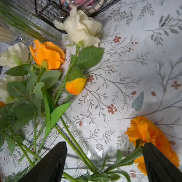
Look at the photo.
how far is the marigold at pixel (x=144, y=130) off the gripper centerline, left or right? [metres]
0.049 metres right
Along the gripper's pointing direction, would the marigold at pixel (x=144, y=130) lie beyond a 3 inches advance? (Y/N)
N
